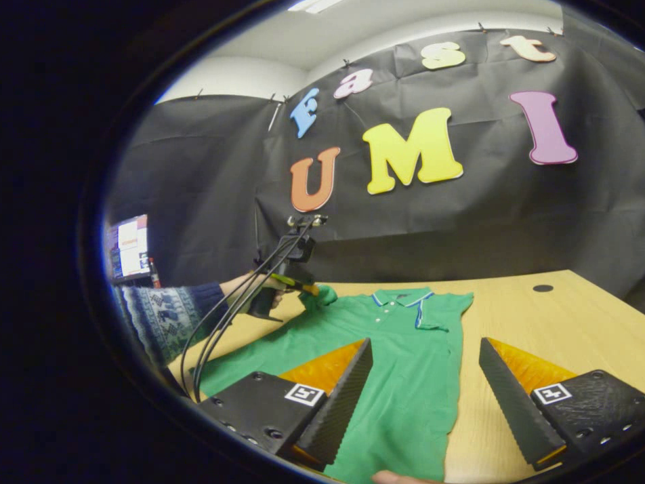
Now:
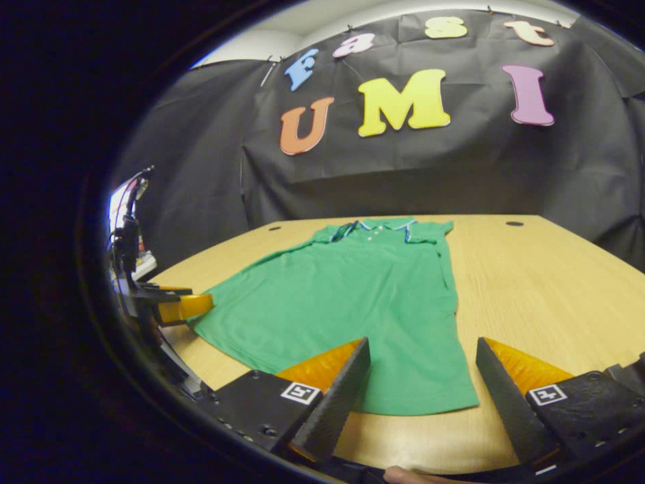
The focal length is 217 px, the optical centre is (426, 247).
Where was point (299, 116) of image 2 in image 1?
[307, 168]
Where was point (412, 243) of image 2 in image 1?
[422, 330]
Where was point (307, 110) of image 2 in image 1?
[315, 162]
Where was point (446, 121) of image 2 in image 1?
[459, 171]
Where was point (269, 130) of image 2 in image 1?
[280, 182]
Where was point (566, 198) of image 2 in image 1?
[598, 247]
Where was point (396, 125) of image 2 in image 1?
[406, 179]
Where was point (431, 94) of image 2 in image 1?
[439, 140]
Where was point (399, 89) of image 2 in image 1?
[404, 136]
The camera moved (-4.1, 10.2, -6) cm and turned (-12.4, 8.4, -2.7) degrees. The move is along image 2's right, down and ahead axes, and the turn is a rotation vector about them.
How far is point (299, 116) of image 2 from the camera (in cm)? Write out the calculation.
In image 1: (307, 168)
Lens distortion: too large to triangulate
Depth ≈ 70.4 cm
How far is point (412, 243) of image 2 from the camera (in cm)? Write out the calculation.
In image 1: (422, 330)
Lens distortion: too large to triangulate
Depth ≈ 46.1 cm
